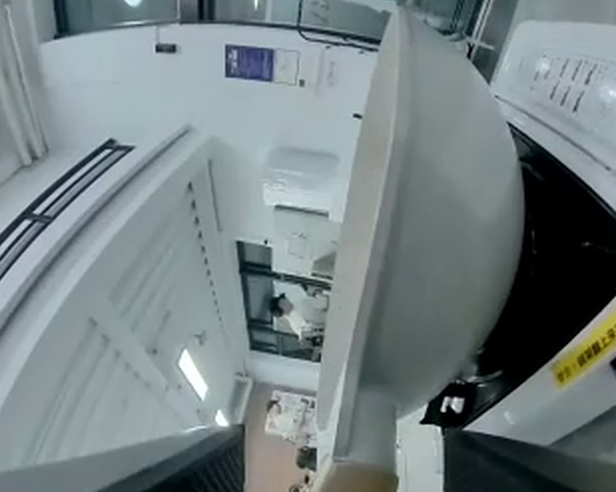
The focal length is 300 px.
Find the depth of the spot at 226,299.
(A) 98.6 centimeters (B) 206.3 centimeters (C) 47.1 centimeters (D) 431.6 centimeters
D
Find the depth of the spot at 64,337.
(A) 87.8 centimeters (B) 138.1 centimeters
B
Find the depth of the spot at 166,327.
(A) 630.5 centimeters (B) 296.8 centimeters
B
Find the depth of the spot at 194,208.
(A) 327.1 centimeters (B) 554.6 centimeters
A
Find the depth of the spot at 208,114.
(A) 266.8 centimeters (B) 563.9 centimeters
A
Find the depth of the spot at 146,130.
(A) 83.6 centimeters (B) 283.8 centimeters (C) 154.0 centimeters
B
